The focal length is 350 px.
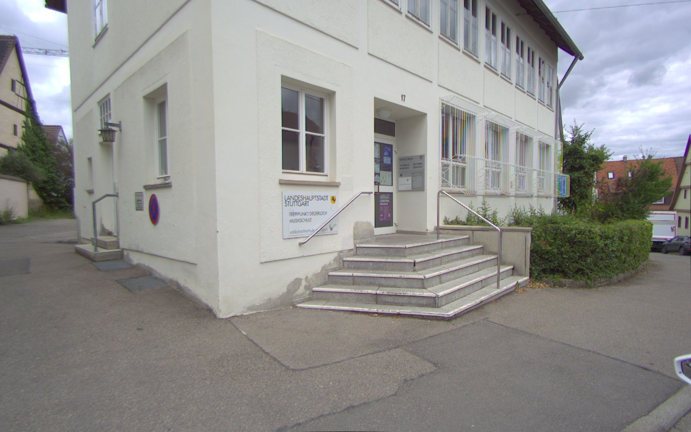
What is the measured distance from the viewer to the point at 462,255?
6881mm

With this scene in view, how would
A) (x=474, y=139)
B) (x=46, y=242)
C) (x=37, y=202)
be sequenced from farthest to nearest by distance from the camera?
1. (x=37, y=202)
2. (x=46, y=242)
3. (x=474, y=139)

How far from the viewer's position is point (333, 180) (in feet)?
18.9

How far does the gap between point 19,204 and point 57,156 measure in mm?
11613

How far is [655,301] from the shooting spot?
6.14 meters

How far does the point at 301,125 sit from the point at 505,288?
4445 millimetres

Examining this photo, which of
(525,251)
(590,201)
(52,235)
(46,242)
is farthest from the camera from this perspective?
(590,201)

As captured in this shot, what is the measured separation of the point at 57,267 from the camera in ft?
20.3

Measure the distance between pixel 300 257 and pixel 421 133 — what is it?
411 cm

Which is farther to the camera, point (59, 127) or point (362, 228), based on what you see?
point (59, 127)

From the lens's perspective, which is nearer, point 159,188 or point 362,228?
point 159,188

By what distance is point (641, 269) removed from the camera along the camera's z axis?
34.5ft

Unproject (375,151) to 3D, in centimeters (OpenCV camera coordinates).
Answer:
(62, -147, 803)

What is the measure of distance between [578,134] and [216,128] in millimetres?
20816

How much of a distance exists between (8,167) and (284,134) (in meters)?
28.4

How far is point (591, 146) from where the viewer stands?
66.2 feet

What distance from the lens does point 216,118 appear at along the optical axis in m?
4.32

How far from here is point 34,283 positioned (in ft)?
17.5

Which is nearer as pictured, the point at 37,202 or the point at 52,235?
the point at 52,235

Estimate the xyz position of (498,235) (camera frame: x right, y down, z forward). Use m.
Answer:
(3.09, 0.35, 7.30)

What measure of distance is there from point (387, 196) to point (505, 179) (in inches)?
199

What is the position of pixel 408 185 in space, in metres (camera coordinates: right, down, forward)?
(1.38, -0.72, 8.09)

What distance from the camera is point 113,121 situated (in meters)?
6.88
